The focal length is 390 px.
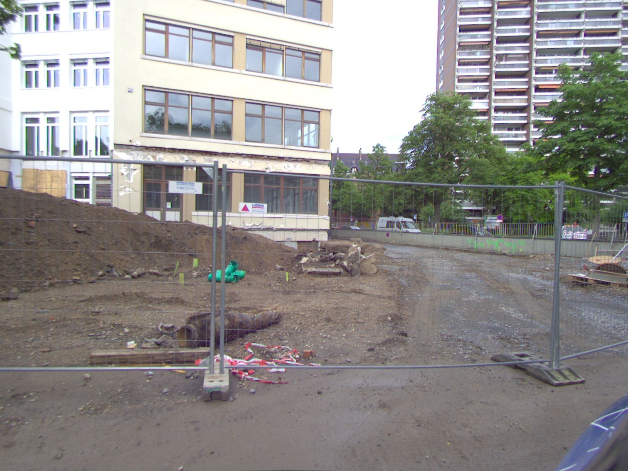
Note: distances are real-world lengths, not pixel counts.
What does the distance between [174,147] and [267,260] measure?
40.0 feet

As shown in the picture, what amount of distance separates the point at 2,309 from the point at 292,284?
228 inches

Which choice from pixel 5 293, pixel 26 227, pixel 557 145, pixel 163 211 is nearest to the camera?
pixel 5 293

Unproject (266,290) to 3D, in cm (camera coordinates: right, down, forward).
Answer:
(-106, 117, 862)

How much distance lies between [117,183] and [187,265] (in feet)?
38.6

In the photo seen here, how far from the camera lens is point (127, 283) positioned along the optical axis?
8.46 meters

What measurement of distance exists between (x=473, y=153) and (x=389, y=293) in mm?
26948

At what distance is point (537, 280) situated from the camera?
12.1 meters

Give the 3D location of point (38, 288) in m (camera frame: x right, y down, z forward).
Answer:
(-5.56, 1.02, 7.56)

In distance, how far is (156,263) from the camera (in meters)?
11.6

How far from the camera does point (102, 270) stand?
9268 millimetres

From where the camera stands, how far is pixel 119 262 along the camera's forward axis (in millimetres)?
10078

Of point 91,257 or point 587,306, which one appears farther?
point 91,257

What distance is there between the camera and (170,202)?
878 inches

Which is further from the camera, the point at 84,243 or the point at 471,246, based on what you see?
the point at 471,246

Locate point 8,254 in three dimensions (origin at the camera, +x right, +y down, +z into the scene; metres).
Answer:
(-6.58, 0.39, 8.02)

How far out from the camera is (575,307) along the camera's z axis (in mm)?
8258

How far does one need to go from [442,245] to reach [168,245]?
2174cm

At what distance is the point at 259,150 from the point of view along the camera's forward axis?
24.0m

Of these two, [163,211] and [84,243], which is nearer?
[84,243]

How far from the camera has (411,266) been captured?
1548 centimetres

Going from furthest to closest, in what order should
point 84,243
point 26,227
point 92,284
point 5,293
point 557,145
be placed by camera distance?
point 557,145 → point 84,243 → point 26,227 → point 92,284 → point 5,293

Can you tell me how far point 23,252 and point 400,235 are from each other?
94.6 ft
